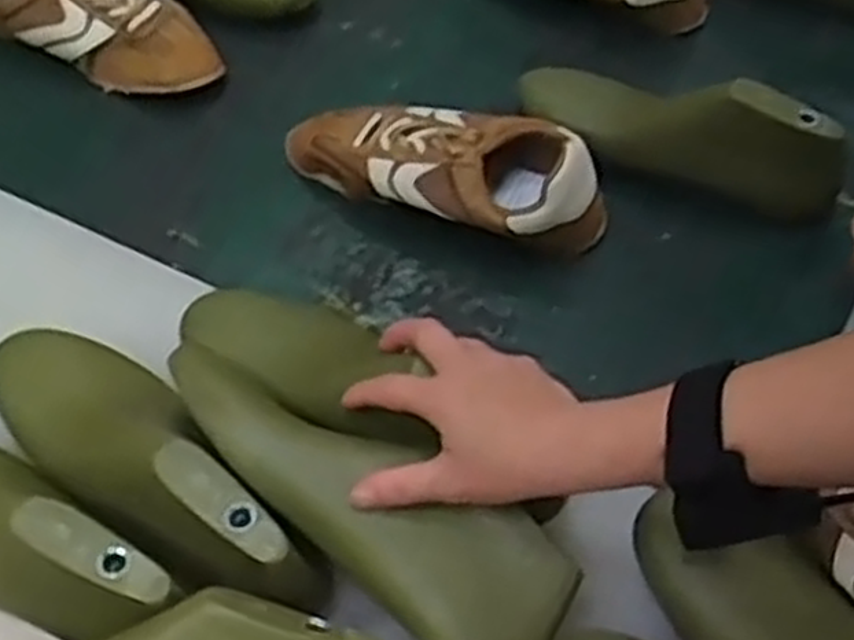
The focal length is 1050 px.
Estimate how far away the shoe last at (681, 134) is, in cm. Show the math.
Edges: (521, 74), (843, 181)
Real span across the view ~ 26.4 cm
Span in the image = sqrt((843 - 521)**2 + (181 - 74)**2) = 339 px
Depth = focal length * real span / span in the image = 1050 * 26.4 / 339 = 81.8 cm
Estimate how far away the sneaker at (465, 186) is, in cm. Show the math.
Edges: (288, 133), (607, 219)
Real span across the view ~ 25.3 cm
Span in the image = sqrt((607 - 288)**2 + (219 - 133)**2) = 330 px
Depth = focal length * real span / span in the image = 1050 * 25.3 / 330 = 80.5 cm
